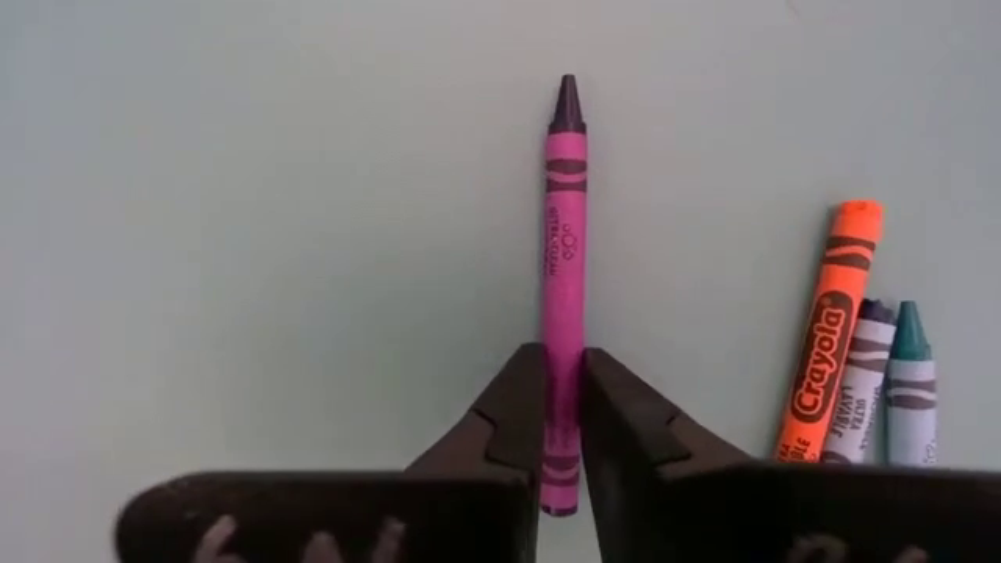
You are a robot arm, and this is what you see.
Q: Which side edge, right or left, could the orange crayon at (826, 352) reach with the shorter sideways trip?
A: right
Q: Is it false or true that the purple-pink crayon at (565, 249) lies on the side of the orange crayon at (826, 352) opposite the left?
A: false
Q: If the photo is cropped starting at the lower edge, would the purple-pink crayon at (565, 249) be removed before the orange crayon at (826, 352)?
A: no
